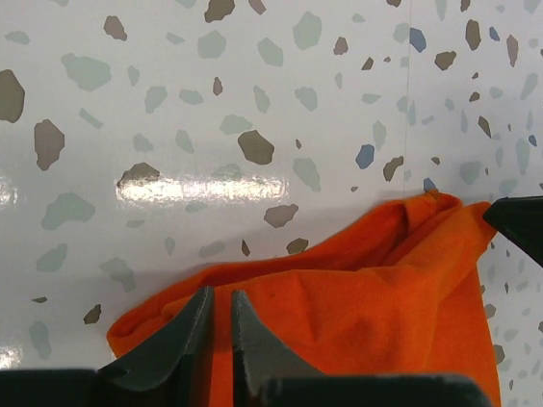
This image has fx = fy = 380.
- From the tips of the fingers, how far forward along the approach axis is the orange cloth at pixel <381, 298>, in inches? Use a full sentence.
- The axial distance from the jaws to the orange cloth at pixel <381, 298> is 0.2 in.
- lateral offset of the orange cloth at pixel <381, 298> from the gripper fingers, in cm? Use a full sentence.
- The arm's lateral step to align the jaws with the orange cloth at pixel <381, 298> is 6.8 cm to the right.
